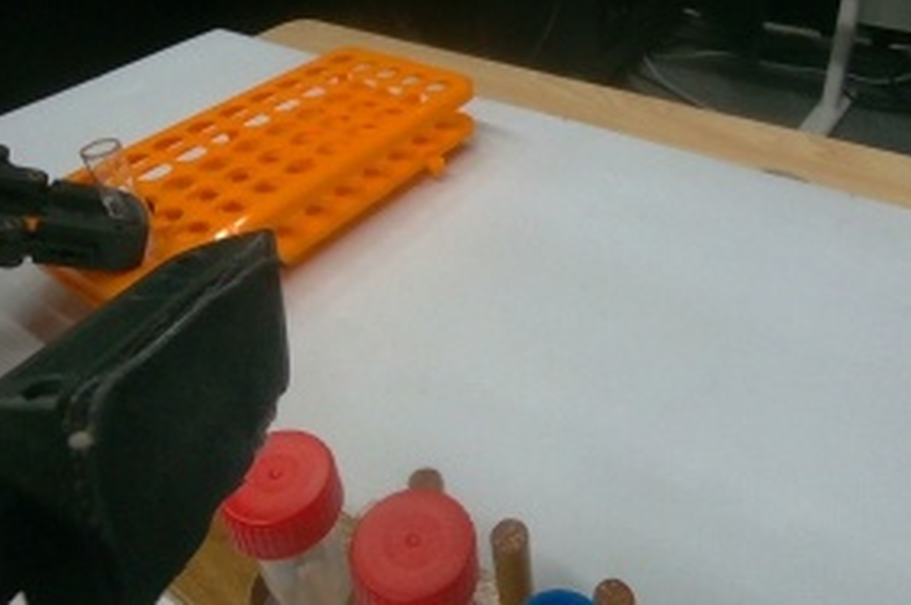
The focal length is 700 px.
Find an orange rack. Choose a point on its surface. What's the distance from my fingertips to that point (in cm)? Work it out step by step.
Where the fingertips would meet: pixel (607, 258), depth: about 11.2 cm
Orange rack: pixel (281, 162), depth: about 37.8 cm
Ahead = object depth - fingertip depth = 37.8 - 11.2 = 26.6 cm
Right of the fingertips: about -15.5 cm
Down from the fingertips: about -3.6 cm
Total distance = sqrt(ahead^2 + right^2 + down^2) = sqrt(26.6^2 + (-15.5)^2 + (-3.6)^2) = 31.0 cm
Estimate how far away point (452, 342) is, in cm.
33.0
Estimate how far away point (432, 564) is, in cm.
11.0
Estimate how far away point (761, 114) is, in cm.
180.8
